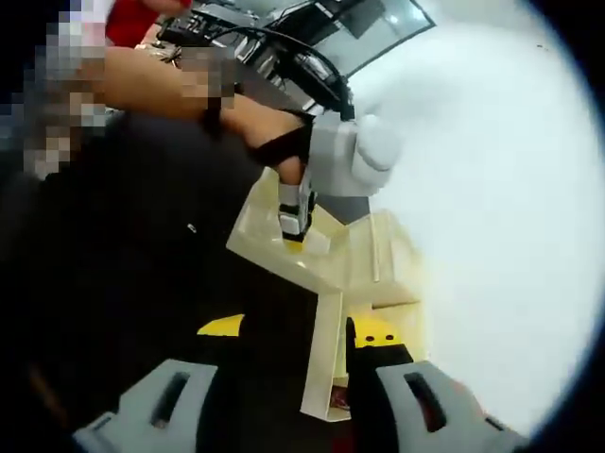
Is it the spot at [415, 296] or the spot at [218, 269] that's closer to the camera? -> the spot at [218, 269]
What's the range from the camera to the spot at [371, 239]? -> about 31.7 cm
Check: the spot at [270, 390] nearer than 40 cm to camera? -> yes
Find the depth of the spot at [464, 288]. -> about 29.9 cm
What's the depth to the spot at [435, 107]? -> about 61.2 cm
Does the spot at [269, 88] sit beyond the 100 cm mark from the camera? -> no
